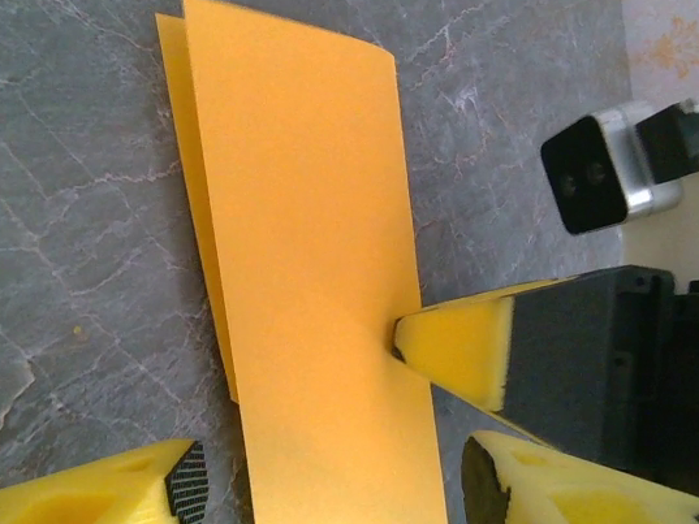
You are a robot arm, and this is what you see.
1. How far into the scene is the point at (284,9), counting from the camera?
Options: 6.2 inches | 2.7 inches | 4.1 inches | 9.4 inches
6.2 inches
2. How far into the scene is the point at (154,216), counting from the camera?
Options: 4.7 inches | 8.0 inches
4.7 inches
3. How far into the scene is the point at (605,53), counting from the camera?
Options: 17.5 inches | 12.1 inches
17.5 inches
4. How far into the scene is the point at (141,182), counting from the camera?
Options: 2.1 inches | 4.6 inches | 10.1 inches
4.6 inches
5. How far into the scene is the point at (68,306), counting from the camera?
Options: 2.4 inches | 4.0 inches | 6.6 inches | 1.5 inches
4.0 inches
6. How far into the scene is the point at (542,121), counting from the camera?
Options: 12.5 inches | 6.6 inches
12.5 inches
